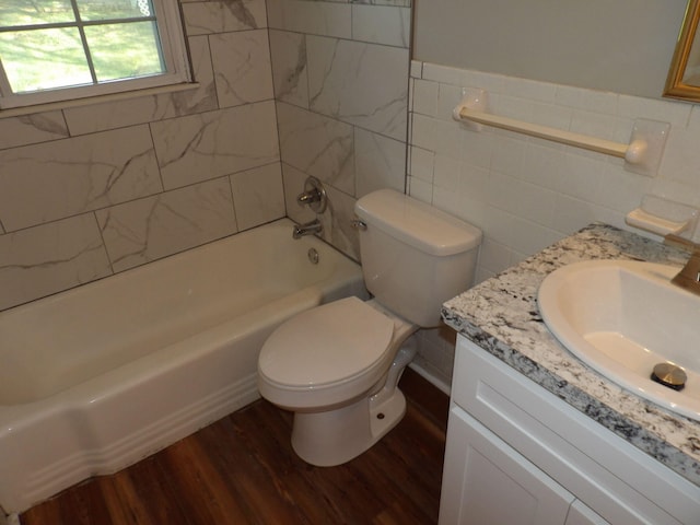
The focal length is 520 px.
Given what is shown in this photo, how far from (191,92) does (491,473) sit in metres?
1.75

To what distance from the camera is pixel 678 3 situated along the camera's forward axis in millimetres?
971

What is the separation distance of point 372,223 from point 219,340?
67cm

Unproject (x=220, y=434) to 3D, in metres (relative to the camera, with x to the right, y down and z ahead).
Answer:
(-0.47, 0.62, 1.87)

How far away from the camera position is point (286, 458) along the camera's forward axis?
178cm

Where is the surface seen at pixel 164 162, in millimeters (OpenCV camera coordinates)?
(-754, -407, 2109)

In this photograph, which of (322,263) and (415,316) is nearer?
(415,316)

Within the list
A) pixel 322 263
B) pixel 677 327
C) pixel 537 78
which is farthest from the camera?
pixel 322 263

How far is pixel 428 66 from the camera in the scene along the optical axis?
1507 millimetres

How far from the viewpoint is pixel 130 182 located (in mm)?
2057

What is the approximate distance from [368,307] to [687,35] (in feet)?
3.70

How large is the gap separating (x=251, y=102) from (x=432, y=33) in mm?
1009

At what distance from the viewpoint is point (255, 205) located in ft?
8.05

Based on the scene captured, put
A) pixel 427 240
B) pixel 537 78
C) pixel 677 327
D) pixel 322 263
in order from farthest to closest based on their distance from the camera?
pixel 322 263, pixel 427 240, pixel 537 78, pixel 677 327

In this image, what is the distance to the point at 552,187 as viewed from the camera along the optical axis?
1.32m

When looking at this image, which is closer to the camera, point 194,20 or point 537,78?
point 537,78

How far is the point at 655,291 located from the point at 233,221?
1825mm

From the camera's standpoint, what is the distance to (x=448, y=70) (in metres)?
1.45

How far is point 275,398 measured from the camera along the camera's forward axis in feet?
4.95

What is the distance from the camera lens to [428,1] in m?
1.44

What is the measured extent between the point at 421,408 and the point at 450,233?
774 mm

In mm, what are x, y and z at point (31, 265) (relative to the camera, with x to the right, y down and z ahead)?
(-1199, 10, 1951)
